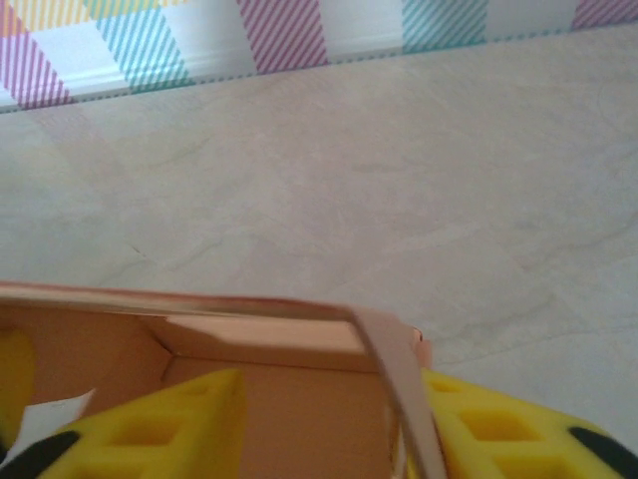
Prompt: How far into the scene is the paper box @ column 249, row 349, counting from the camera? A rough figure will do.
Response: 189 mm

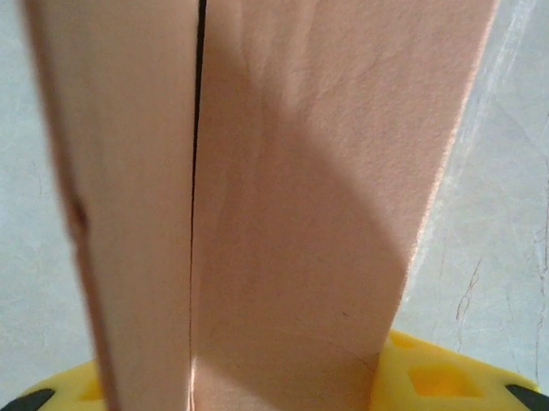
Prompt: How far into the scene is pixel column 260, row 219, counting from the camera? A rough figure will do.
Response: 64 mm

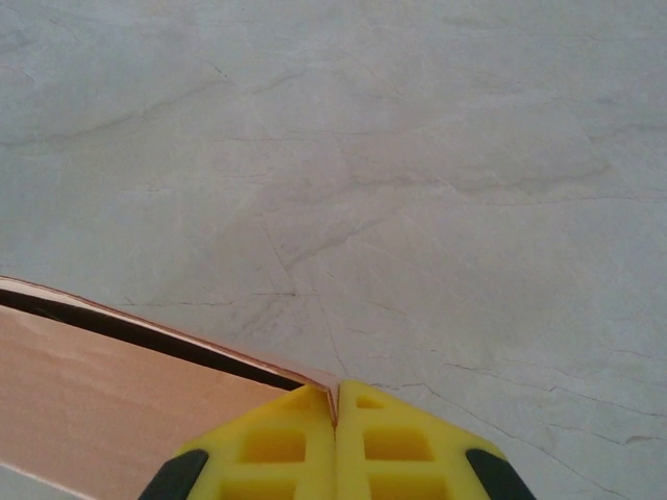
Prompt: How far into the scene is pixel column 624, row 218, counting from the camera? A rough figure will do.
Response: 226 mm

